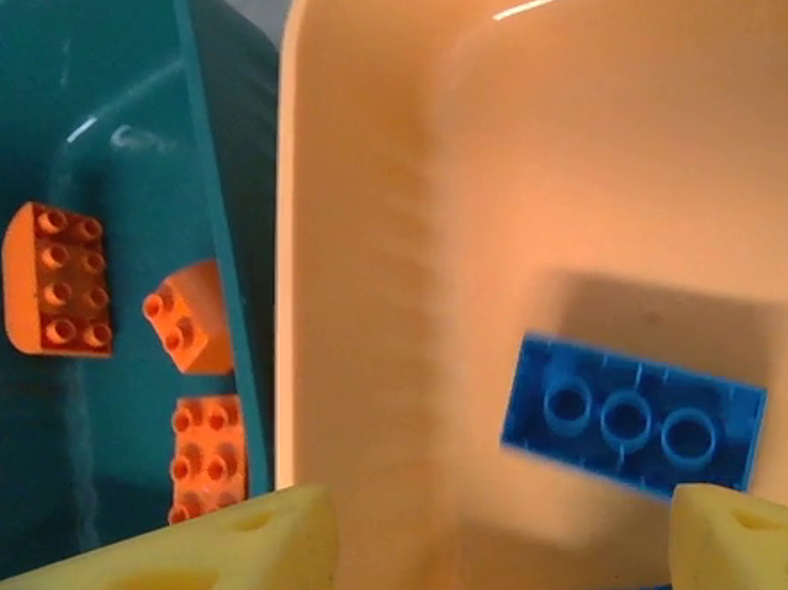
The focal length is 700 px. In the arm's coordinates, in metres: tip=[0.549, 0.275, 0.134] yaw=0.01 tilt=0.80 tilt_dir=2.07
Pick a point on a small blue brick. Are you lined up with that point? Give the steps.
Small blue brick: pixel (653, 426)
Where the gripper would land if it went straight down: (653, 478)
Gap right in the image ≈ 0.001 m
Gap up in the image ≈ 0.012 m
Image right, in the arm's axes = (cos(yaw), sin(yaw)) = (cos(0.01), sin(0.01)) = (1.000, 0.010)
Image up, in the arm's axes = (-sin(yaw), cos(yaw)) = (-0.010, 1.000)
Move = gap right * image right + gap up * image up = 0.001 * (1.000, 0.010) + 0.012 * (-0.010, 1.000) = (0.001, 0.012) m
Goal = tip + move = (0.549, 0.275) + (0.001, 0.012) = (0.550, 0.287) m
Length of the move = sqrt(0.001^2 + 0.012^2) = 0.012 m
Lined up (within 0.02 m)? 0.012 < 0.02, so yes
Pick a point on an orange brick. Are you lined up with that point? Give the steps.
Orange brick: pixel (56, 291)
Where the gripper would land if it went straight down: (653, 478)
Gap right in the image ≈ -0.236 m
Gap up in the image ≈ 0.065 m
Image right, in the arm's axes = (cos(yaw), sin(yaw)) = (cos(0.01), sin(0.01)) = (1.000, 0.010)
Image up, in the arm's axes = (-sin(yaw), cos(yaw)) = (-0.010, 1.000)
Move = gap right * image right + gap up * image up = -0.236 * (1.000, 0.010) + 0.065 * (-0.010, 1.000) = (-0.237, 0.063) m
Goal = tip + move = (0.549, 0.275) + (-0.237, 0.063) = (0.312, 0.338) m
Length of the move = sqrt((-0.237)^2 + 0.063^2) = 0.245 m
Lined up (within 0.02 m)? 0.245 >= 0.02, so no
